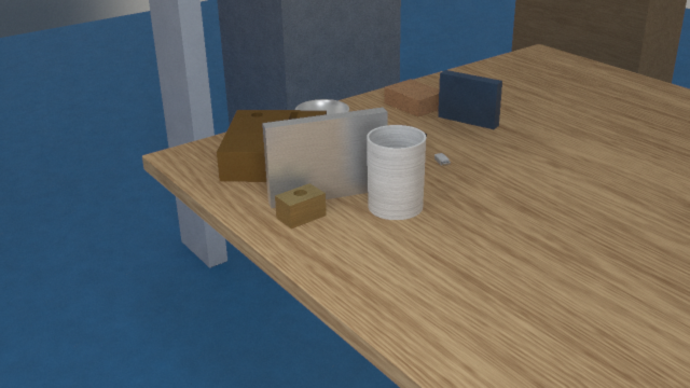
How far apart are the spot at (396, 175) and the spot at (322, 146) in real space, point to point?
5 inches
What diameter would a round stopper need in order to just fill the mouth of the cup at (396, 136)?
3 inches
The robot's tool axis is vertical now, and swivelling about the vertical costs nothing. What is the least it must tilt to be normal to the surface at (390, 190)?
89 deg
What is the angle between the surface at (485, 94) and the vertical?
0 deg
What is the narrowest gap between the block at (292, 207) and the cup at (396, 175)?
3 inches
